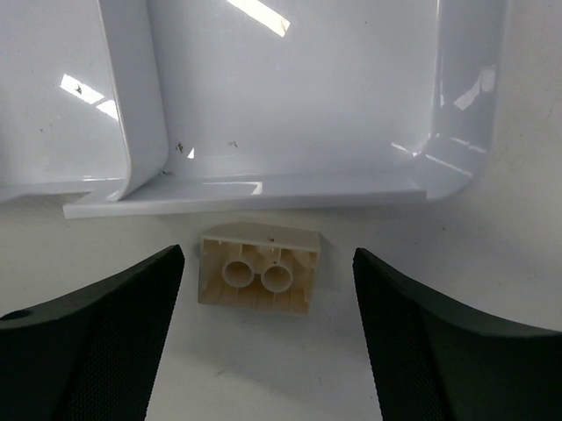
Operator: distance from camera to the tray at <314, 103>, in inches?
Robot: The depth is 5.3 in.
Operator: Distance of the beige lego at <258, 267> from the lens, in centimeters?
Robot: Estimated at 14.1 cm.
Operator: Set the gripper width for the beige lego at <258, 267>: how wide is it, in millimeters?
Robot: I'd estimate 46 mm.
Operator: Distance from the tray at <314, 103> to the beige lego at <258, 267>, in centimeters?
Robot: ~7.0 cm
